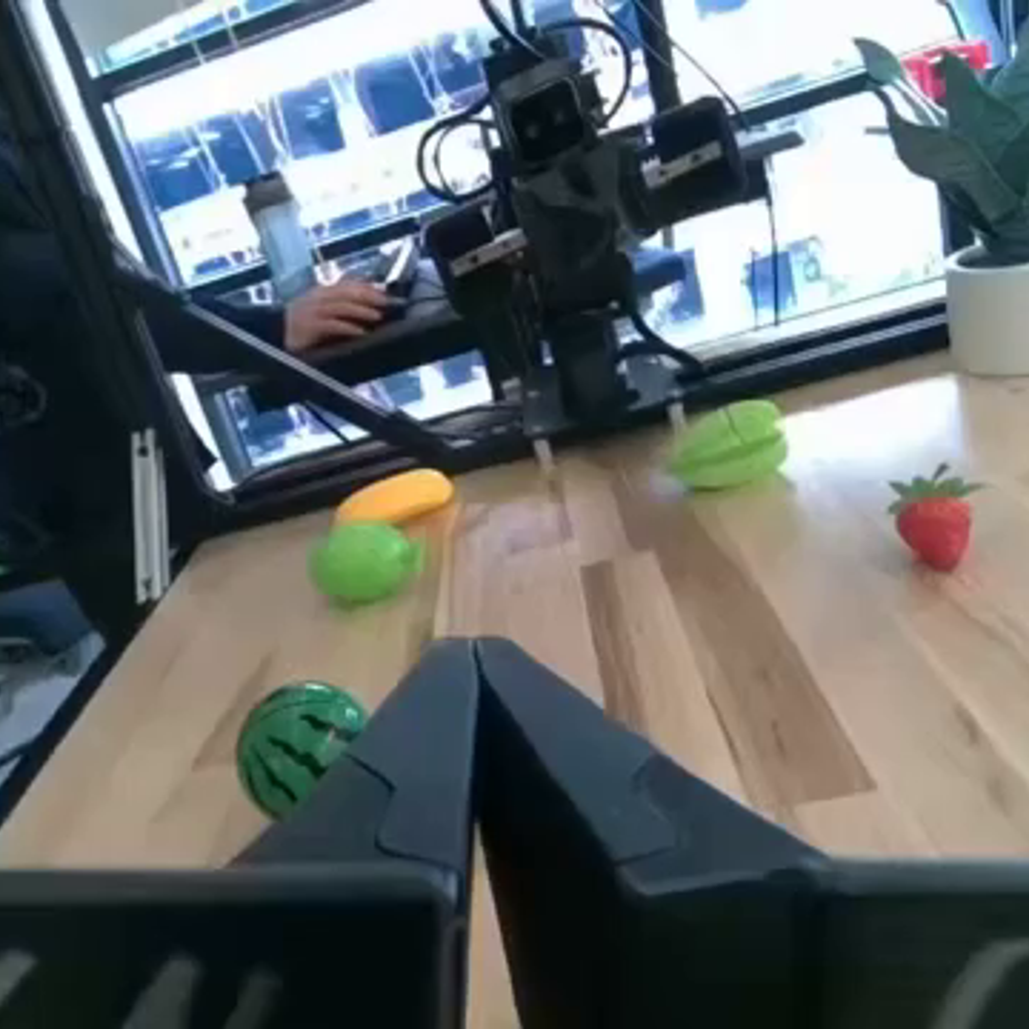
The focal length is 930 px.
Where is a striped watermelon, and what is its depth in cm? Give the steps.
Position in the image: (301, 727)
Edges: (245, 787), (342, 690)
Span in pixels = √((342 − 245)² + (787 − 690)²) = 137 px
True span ≈ 5.5 cm
Distance = focal length × true span / span in pixels = 930 × 5.5 / 137 = 37.3 cm
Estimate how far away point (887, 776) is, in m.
0.328
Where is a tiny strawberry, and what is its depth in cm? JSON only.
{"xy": [930, 513], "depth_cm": 43.2}
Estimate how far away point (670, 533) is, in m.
0.539
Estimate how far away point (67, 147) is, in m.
0.683
